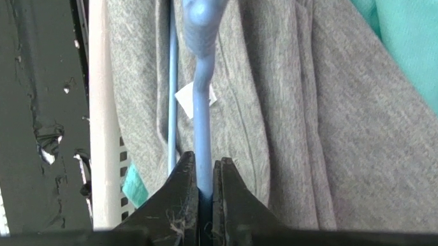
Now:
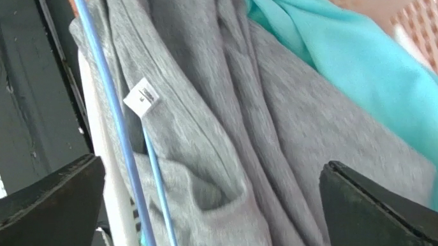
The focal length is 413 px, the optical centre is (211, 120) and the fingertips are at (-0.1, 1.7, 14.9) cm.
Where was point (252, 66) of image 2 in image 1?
[306, 21]
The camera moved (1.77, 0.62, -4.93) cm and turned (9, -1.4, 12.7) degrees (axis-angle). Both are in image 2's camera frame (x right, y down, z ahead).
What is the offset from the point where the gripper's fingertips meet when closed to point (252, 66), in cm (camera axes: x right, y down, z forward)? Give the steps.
Same point in image 1: (306, 21)
Lens distortion: small
With the camera's turn undone = (306, 21) rotated by (-9, 1.4, -12.7) degrees = (297, 68)
Parallax in x = 297 - 252 = 45 px
Pixels from centre = 297 - 211 = 86 px
Depth = (focal length * move right - pixels from centre * move ahead) / parallax = (413 * 1.77 - 86 * (-4.93)) / 45 = (731.01 - (-423.98)) / 45 = 1154.99 / 45 = 25.7 cm
Right of the camera = (x - centre x) * depth / focal length = (252 - 211) * 25.7 / 413 = 2.6 cm
Down from the camera = (y - centre y) * depth / focal length = (66 - 120) * 25.7 / 413 = -3.4 cm
From the fingertips = (right, down, depth) - fingertips = (2.6, -3.4, 25.7) - (-0.1, 1.7, 14.9) = (2.7, -5.1, 10.8) cm
Between the fingers? no
